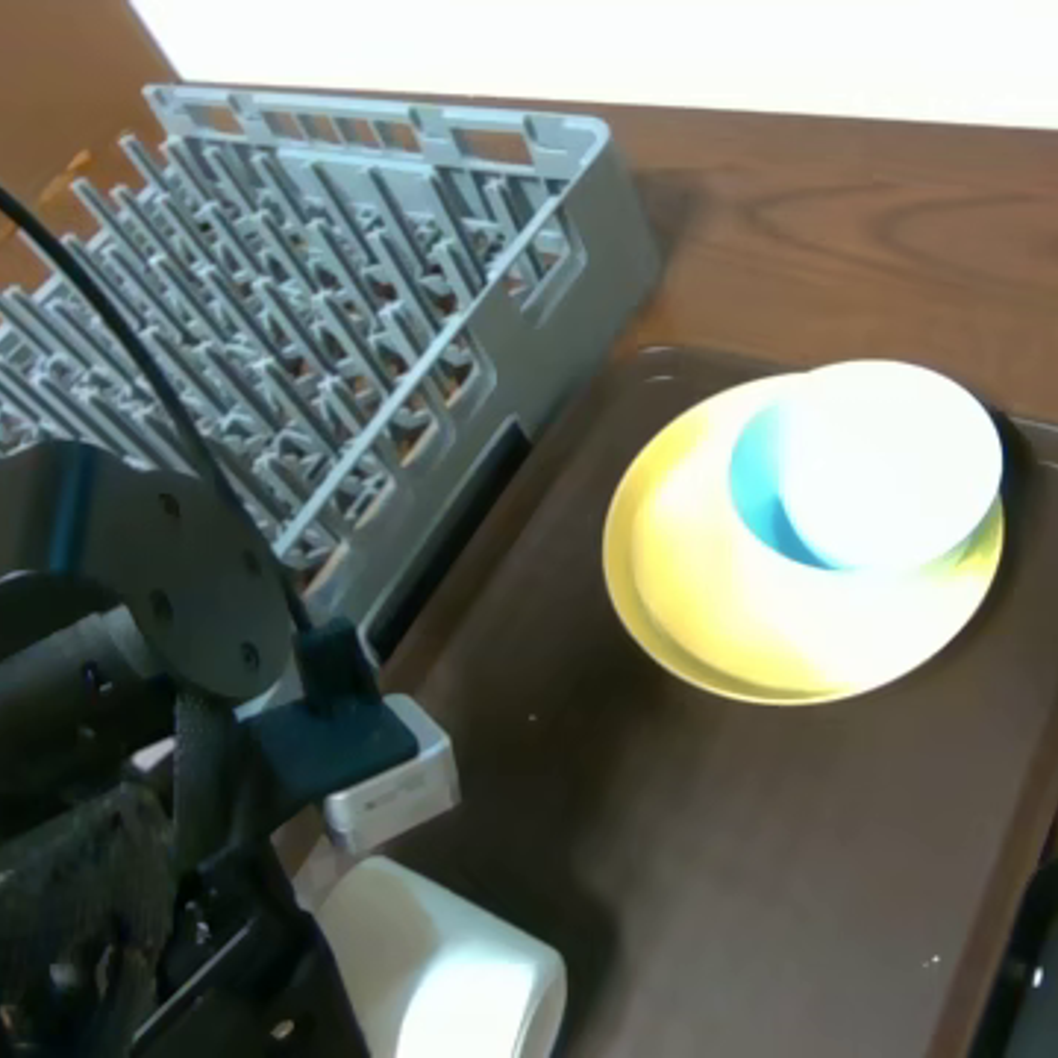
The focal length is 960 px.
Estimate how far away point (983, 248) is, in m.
0.543
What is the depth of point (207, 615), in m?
0.211
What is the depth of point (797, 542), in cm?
45.2
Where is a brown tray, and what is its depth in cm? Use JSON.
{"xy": [765, 862], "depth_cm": 38.0}
